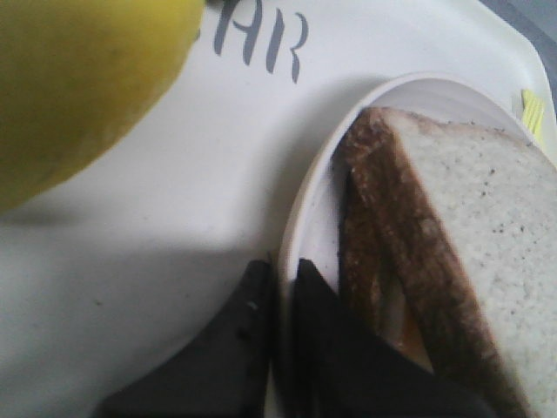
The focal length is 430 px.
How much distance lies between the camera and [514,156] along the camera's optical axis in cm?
18.4

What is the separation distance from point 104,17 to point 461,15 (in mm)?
262

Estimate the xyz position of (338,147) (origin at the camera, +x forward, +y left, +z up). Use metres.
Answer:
(0.152, -0.021, 0.015)

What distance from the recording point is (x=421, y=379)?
66 mm

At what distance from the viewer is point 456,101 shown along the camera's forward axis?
0.197 metres

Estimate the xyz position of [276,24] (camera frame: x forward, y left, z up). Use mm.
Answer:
(169, 1, 65)

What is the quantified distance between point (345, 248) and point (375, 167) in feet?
0.102

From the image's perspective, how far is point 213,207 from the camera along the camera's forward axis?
0.436 feet

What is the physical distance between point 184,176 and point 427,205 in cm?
7.5

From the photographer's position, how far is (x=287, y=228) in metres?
0.125

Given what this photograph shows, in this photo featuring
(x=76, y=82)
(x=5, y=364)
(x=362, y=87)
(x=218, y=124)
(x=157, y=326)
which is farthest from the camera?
(x=362, y=87)

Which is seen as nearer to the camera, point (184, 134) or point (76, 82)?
point (76, 82)

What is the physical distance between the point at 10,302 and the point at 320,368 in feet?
0.229

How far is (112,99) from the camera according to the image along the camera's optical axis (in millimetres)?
70

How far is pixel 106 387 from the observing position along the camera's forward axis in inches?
4.04

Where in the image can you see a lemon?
(77, 79)

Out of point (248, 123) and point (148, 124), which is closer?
point (148, 124)

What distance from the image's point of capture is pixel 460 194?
0.144 metres
